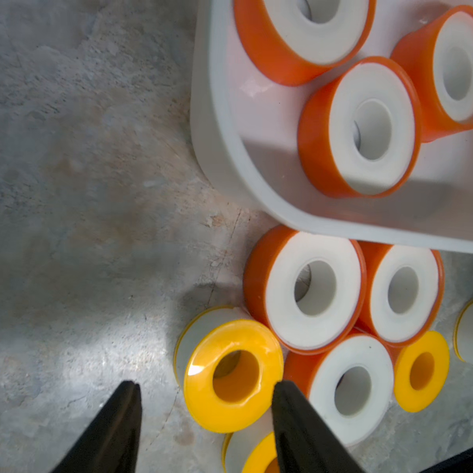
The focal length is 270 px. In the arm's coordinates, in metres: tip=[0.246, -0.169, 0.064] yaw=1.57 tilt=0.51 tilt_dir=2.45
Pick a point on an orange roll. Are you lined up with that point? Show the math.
Orange roll: pixel (360, 127)
Going straight down, the gripper lands at: (170, 323)
Offset right in the image ≈ 0.117 m
Offset up in the image ≈ 0.111 m
Image right, in the arm's axes = (cos(yaw), sin(yaw)) = (cos(1.57), sin(1.57)) = (0.001, 1.000)
Image up, in the arm's axes = (-sin(yaw), cos(yaw)) = (-1.000, 0.001)
Move = offset right × image right + offset up × image up = 0.117 × (0.001, 1.000) + 0.111 × (-1.000, 0.001) = (-0.111, 0.117) m
Goal = tip + move = (0.246, -0.169) + (-0.111, 0.117) = (0.135, -0.052) m
Length of the move = √((-0.111)² + 0.117²) = 0.161 m
Lined up (within 0.02 m)? 0.161 ≥ 0.02, so no
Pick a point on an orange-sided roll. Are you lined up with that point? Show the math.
Orange-sided roll: pixel (449, 58)
Going straight down, the gripper lands at: (170, 323)
Offset right in the image ≈ 0.178 m
Offset up in the image ≈ 0.154 m
Image right, in the arm's axes = (cos(yaw), sin(yaw)) = (cos(1.57), sin(1.57)) = (0.001, 1.000)
Image up, in the arm's axes = (-sin(yaw), cos(yaw)) = (-1.000, 0.001)
Move = offset right × image right + offset up × image up = 0.178 × (0.001, 1.000) + 0.154 × (-1.000, 0.001) = (-0.154, 0.178) m
Goal = tip + move = (0.246, -0.169) + (-0.154, 0.178) = (0.092, 0.009) m
Length of the move = √((-0.154)² + 0.178²) = 0.235 m
Lined up (within 0.02 m)? 0.235 ≥ 0.02, so no
